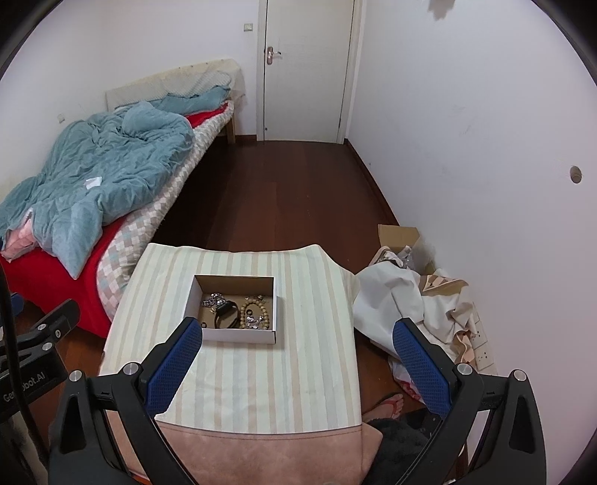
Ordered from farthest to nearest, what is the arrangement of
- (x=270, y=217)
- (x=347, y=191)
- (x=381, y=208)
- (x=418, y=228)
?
1. (x=347, y=191)
2. (x=381, y=208)
3. (x=270, y=217)
4. (x=418, y=228)

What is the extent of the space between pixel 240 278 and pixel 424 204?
0.970 metres

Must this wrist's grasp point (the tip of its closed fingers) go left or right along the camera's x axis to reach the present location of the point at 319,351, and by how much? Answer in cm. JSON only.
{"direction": "right", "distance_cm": 4.4}

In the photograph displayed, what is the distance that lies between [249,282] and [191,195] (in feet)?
4.301

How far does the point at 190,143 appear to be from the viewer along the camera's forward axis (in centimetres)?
101.6

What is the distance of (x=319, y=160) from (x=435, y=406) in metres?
2.120

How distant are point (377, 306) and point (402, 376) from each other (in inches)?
11.99

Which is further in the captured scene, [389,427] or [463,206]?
[463,206]

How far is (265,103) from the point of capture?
1.924 meters

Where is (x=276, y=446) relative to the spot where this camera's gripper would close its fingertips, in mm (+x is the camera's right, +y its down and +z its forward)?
(-38, 303, 168)

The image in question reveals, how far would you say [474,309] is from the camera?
64.4 centimetres

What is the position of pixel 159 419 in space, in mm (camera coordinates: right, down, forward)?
(-265, 320, 295)

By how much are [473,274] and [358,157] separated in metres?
1.614

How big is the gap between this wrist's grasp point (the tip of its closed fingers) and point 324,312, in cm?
38.1

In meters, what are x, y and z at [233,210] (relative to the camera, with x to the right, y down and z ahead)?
(-0.401, -0.272, 1.405)

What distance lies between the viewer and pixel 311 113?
2032 mm

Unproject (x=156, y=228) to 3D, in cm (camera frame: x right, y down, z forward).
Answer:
(-50.4, -8.9, 71.0)

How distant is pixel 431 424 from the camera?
1.987ft

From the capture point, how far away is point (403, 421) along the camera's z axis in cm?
63.5

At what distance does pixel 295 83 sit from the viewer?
5.830 ft

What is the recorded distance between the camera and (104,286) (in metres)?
0.469

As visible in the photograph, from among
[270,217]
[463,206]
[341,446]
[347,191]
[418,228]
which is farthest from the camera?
[347,191]

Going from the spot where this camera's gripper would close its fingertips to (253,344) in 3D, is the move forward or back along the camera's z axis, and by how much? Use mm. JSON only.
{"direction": "forward", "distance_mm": 303}

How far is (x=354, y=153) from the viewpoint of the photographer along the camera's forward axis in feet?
6.697

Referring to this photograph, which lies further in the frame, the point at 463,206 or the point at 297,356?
the point at 463,206

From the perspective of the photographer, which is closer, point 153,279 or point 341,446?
point 341,446

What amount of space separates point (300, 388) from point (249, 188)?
57.18 inches
